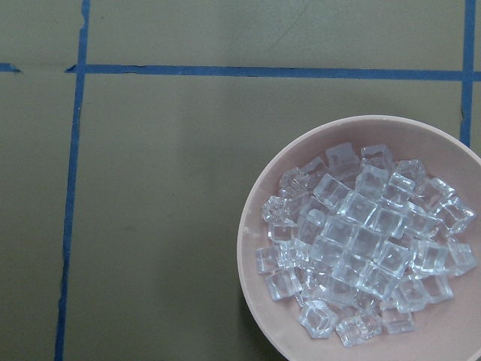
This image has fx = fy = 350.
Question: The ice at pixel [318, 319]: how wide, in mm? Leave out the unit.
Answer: 30

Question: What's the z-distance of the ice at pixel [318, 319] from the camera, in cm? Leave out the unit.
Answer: 30.0

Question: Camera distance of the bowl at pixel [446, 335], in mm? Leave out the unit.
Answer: 273

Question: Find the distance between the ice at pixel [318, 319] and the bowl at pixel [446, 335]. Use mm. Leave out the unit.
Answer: 100

